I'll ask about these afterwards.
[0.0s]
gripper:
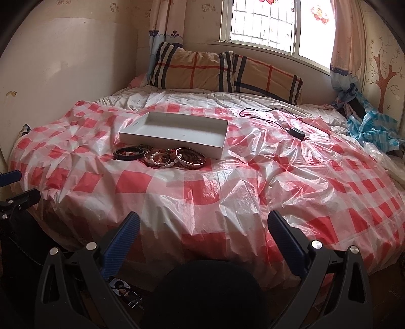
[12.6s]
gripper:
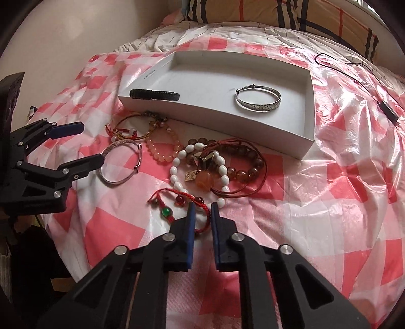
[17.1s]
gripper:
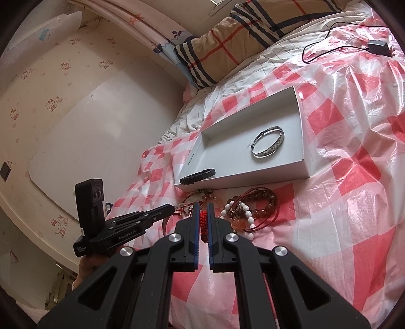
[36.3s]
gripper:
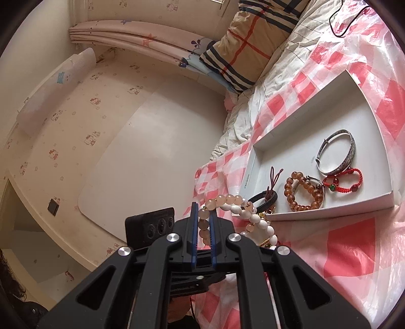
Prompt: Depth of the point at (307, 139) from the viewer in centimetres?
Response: 22.1 cm

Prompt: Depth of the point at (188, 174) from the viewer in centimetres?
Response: 94.6 cm

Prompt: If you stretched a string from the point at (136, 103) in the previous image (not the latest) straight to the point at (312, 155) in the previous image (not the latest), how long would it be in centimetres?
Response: 111.1 cm

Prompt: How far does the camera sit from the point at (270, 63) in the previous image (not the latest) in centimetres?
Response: 49.9 cm

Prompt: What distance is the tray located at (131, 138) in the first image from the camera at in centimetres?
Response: 38.5 cm

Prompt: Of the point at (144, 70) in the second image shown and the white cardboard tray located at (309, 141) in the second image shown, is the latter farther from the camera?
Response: no

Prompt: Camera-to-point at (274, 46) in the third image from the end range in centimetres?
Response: 33.6 cm

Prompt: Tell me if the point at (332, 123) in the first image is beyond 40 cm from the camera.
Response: yes

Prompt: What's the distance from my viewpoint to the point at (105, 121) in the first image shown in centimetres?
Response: 49.7 cm

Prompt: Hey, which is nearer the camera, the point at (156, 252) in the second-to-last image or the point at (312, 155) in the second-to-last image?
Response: the point at (156, 252) in the second-to-last image

